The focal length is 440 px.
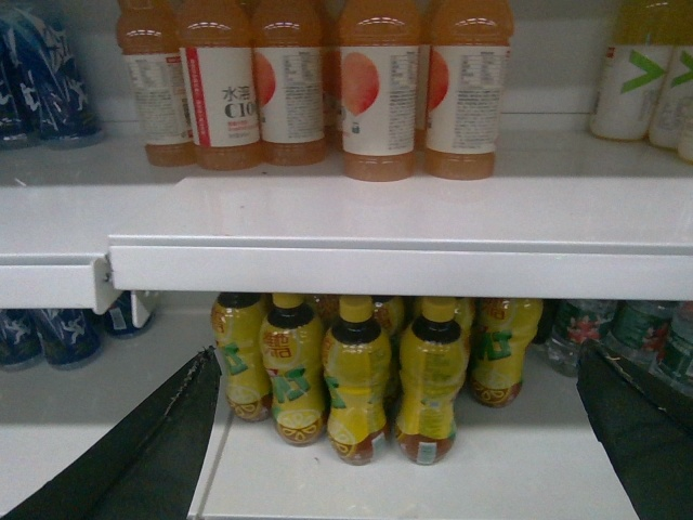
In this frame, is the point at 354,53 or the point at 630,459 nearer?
the point at 630,459

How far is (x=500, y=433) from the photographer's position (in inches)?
20.26

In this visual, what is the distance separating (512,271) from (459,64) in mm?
175

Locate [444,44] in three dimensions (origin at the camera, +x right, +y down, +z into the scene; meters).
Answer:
(0.070, -0.177, 0.339)

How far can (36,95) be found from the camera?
19.32 inches

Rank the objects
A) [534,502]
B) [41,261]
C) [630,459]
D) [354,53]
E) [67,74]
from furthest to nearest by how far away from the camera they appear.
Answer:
1. [67,74]
2. [534,502]
3. [354,53]
4. [41,261]
5. [630,459]

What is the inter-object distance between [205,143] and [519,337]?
0.382 meters

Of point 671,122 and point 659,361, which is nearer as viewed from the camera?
point 671,122

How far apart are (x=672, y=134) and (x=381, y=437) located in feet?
1.464

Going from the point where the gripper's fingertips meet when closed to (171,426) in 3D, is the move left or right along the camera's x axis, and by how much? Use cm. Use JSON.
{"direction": "left", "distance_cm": 4.1}

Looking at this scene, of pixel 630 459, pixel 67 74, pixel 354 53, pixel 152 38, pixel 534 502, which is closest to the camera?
pixel 630 459

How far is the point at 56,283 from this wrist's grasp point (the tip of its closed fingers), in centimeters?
27.1

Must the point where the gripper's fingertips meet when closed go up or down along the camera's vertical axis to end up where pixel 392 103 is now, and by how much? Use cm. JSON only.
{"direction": "up", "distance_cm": 15.5}

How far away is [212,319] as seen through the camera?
1.520ft

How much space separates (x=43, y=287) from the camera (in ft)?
0.925

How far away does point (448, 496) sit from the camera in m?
0.448

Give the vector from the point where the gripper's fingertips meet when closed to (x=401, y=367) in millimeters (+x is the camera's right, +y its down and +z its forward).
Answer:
(40, 80, 361)

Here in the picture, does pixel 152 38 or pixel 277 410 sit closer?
pixel 152 38

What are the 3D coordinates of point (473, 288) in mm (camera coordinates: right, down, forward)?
(76, 11, 278)

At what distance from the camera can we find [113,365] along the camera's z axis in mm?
622

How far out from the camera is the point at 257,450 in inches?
19.64

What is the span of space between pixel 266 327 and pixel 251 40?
263 mm

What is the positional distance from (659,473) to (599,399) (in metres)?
0.017

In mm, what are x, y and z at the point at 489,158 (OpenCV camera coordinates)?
(117, -98, 378)

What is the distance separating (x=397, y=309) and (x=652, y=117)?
1.165 feet

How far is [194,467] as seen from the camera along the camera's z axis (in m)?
0.087

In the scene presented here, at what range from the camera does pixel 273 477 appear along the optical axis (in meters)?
0.468
